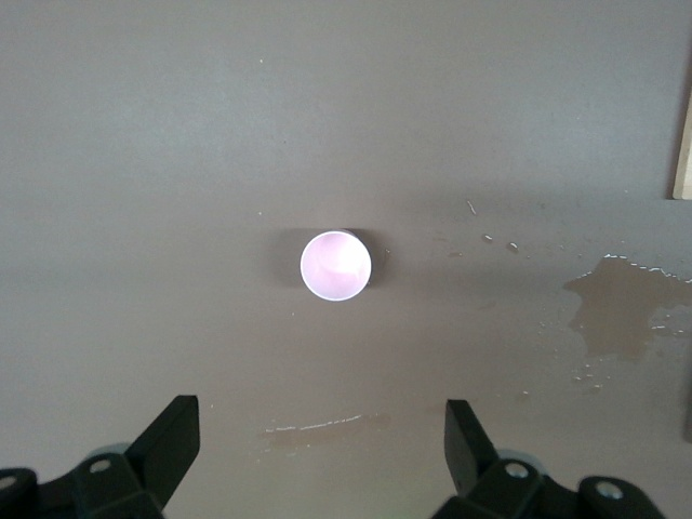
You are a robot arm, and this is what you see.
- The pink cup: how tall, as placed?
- 7.2 cm
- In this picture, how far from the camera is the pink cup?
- 53.0 cm
